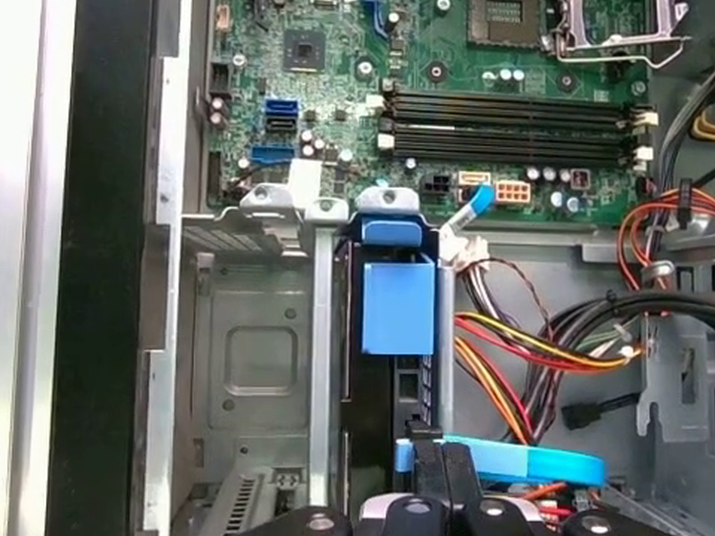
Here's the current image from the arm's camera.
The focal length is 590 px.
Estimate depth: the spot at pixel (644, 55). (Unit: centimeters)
approximately 31.3 centimeters
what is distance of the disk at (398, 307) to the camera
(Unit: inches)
approximately 6.6 inches
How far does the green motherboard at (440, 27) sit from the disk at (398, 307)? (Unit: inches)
approximately 8.2 inches
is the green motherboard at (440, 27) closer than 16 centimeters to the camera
no
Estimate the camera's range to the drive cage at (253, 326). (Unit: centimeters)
approximately 31.6 centimeters
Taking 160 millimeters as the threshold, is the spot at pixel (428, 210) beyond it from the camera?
yes
